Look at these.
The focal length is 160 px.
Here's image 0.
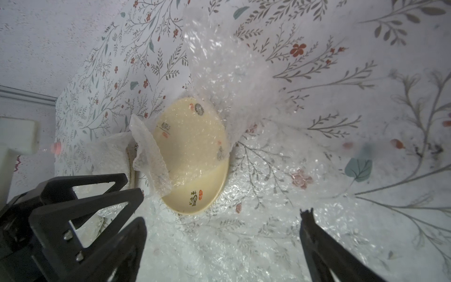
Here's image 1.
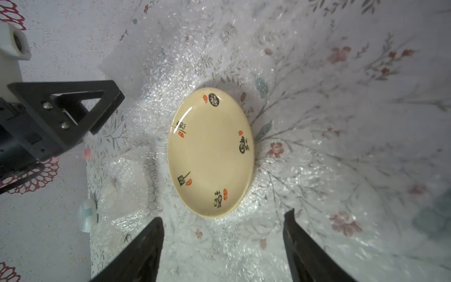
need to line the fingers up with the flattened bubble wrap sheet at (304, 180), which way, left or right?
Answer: right
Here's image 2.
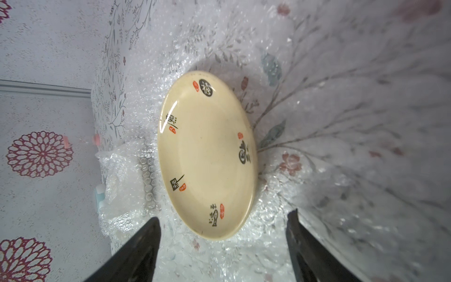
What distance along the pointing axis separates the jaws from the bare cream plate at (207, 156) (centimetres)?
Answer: 8.2
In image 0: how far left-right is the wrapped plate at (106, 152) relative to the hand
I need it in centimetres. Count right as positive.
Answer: -22.2
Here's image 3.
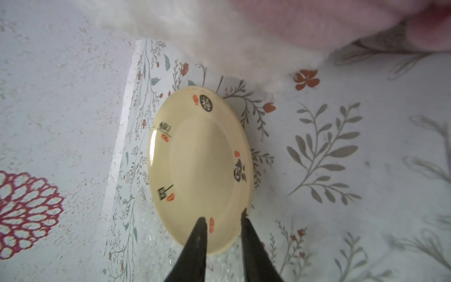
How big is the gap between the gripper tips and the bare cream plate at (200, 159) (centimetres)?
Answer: 8.1
